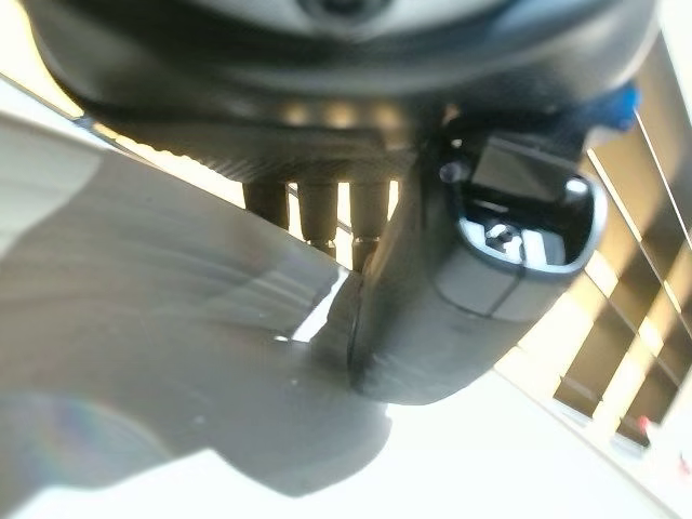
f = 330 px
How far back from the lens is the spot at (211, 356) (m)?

It's about 0.090 meters away.

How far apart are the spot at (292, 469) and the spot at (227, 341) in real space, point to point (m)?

About 0.039 meters apart.

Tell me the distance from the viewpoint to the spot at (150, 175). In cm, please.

Estimated at 10.8 centimeters.

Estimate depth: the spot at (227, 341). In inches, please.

Looks like 3.8 inches.

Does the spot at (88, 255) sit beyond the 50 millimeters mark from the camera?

yes

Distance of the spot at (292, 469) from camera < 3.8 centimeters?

no

